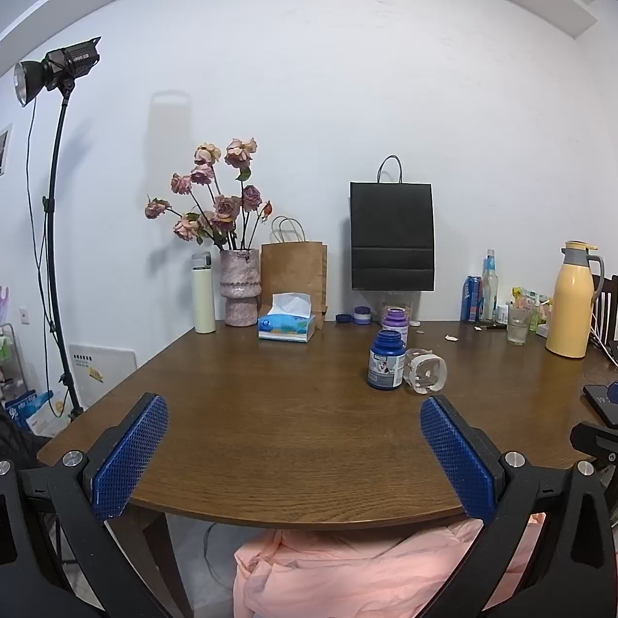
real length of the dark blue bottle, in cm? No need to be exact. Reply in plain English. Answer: Taking its longest dimension, the dark blue bottle measures about 11 cm.
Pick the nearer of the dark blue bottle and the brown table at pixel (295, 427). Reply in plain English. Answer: For the dark blue bottle versus the brown table, closer to the camera is the brown table.
